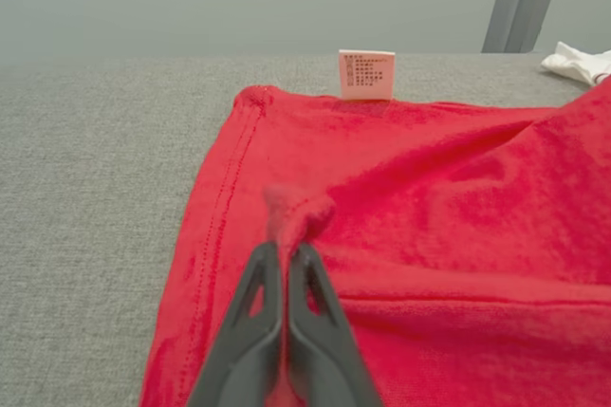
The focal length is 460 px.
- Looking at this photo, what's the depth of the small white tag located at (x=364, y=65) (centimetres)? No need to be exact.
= 22
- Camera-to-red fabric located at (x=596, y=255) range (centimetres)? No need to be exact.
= 15
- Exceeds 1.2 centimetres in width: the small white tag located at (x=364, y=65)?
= yes
